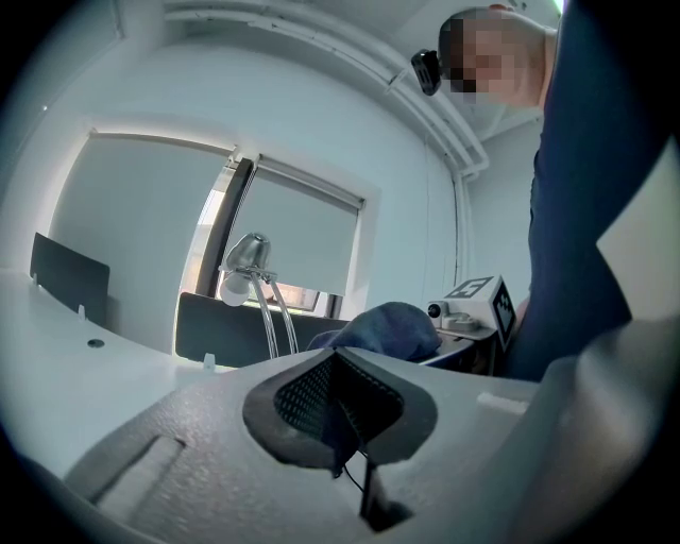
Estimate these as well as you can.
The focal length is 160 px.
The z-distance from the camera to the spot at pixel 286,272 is eighty-four centimetres.
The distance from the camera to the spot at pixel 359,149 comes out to eighty-nine centimetres.
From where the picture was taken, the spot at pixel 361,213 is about one hundred five centimetres away.
